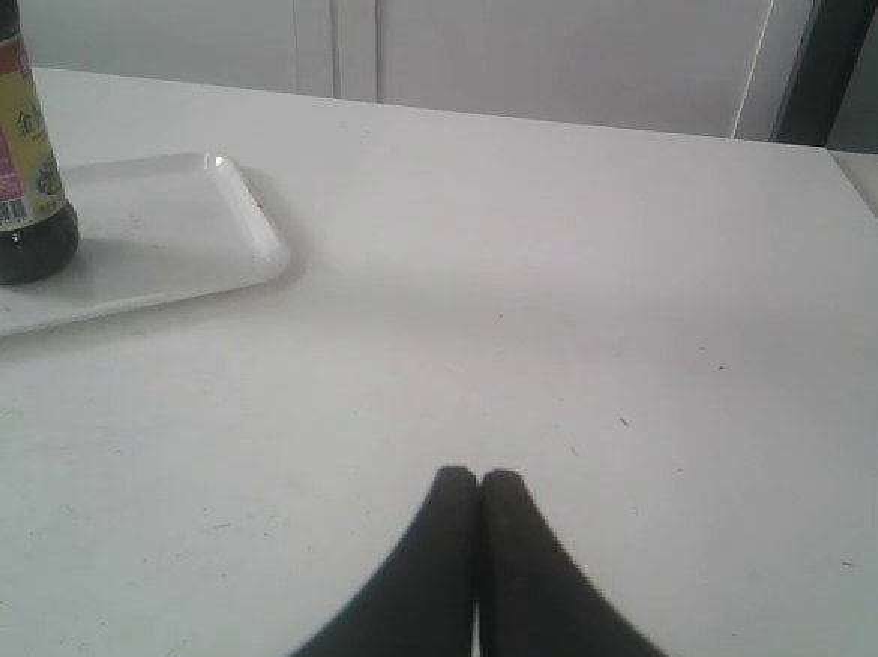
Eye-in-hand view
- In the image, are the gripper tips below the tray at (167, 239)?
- yes
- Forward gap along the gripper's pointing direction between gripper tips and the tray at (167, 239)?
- 36.5 cm
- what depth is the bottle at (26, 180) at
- 39.2 cm
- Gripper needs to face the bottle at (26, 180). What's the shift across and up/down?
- 23.3 cm to the left, 0.8 cm up
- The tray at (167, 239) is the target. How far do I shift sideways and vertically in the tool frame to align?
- 19.3 cm to the left, 4.0 cm down
